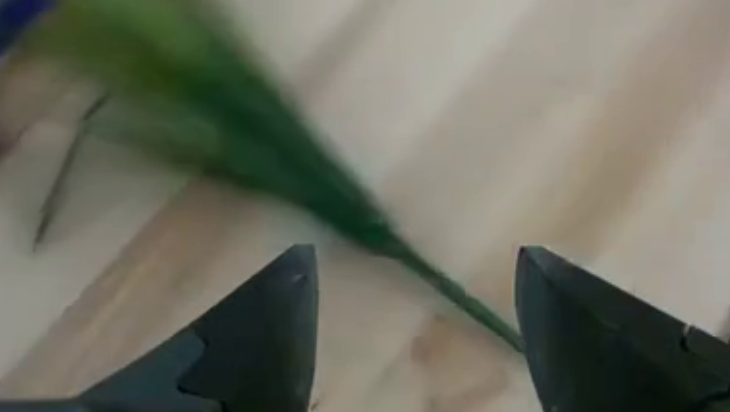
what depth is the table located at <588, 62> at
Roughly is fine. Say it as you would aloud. Twenty-three centimetres
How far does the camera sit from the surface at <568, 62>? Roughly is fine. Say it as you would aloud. Twenty-three centimetres
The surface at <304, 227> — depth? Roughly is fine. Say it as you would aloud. Twenty-one centimetres
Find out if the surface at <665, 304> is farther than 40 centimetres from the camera No
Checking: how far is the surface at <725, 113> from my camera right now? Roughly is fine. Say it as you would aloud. Twenty-four centimetres
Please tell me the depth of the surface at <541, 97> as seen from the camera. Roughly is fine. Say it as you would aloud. Twenty-three centimetres
